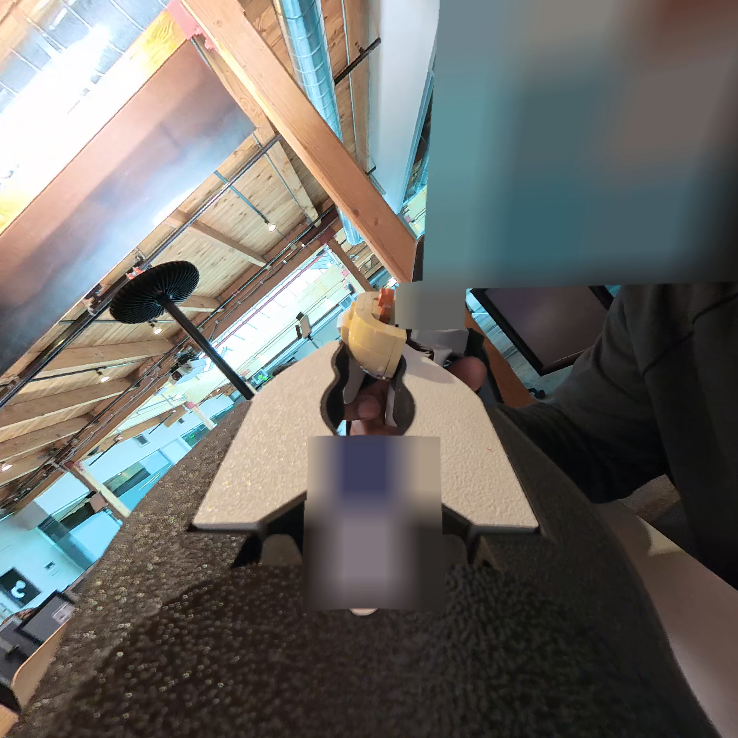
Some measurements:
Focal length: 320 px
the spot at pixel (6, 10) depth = 1159 mm
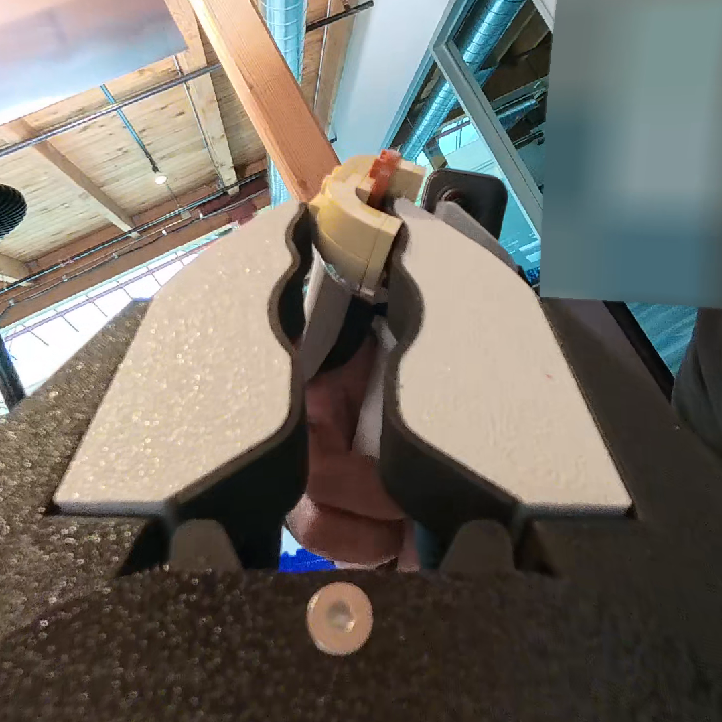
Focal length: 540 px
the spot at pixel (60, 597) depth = 59 mm
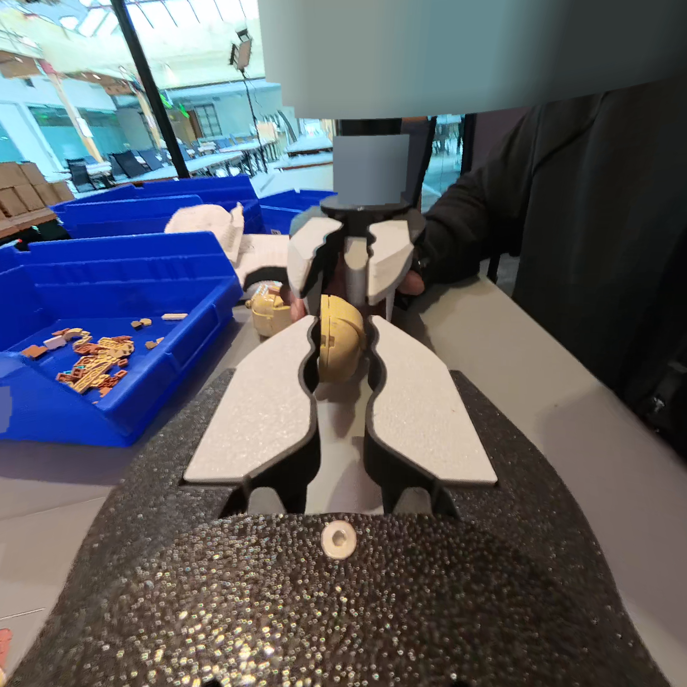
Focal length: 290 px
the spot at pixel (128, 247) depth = 331 mm
